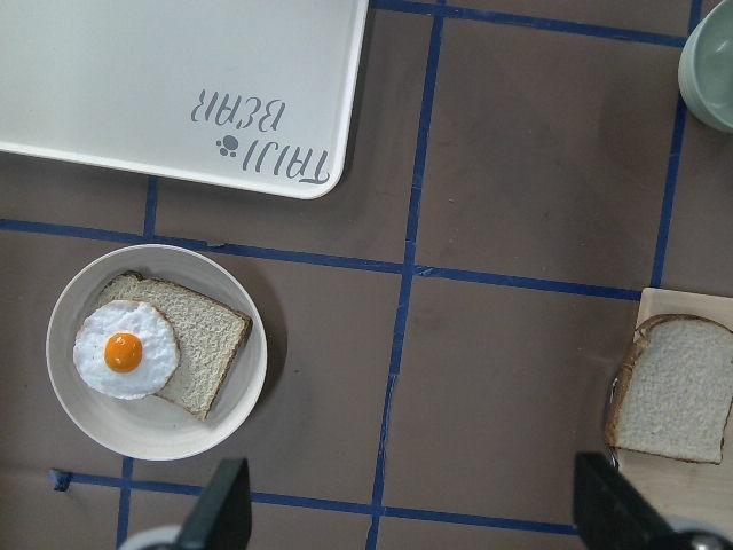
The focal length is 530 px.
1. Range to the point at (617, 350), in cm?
51.8 cm or so.
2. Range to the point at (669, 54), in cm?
49.4 cm or so.
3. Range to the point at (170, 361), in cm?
48.5 cm or so.
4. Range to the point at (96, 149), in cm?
49.4 cm or so.
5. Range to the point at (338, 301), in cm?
51.0 cm or so.
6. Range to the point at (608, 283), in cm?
51.1 cm or so.
